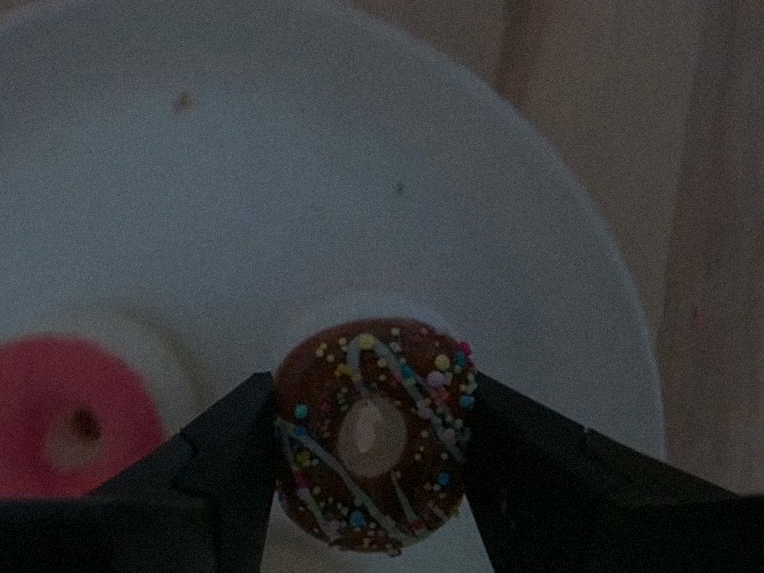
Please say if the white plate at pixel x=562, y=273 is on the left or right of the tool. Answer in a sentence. With respect to the fingers, the white plate at pixel x=562, y=273 is located on the right.
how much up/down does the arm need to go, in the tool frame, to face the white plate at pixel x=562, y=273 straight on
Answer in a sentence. Relative to where the jaws point in the wrist view, the white plate at pixel x=562, y=273 is 2.1 cm up.
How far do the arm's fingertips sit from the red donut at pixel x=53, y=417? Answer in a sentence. The straight-line distance between the gripper tips and the red donut at pixel x=53, y=417 is 6.4 cm.
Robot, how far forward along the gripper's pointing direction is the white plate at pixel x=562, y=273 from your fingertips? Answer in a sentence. For the fingertips to be even with the white plate at pixel x=562, y=273, the arm must advance 1.0 cm.
